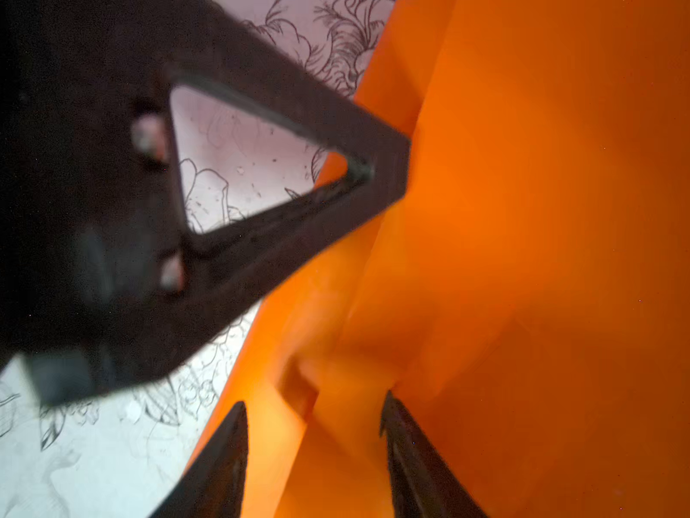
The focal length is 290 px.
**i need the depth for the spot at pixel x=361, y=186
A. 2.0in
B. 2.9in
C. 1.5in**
B

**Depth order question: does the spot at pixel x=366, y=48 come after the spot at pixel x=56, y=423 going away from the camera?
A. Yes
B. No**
B

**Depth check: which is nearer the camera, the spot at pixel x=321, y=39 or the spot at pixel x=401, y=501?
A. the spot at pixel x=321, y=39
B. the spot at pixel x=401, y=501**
B

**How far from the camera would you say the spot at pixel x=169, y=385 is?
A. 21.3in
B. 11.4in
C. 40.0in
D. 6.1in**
D

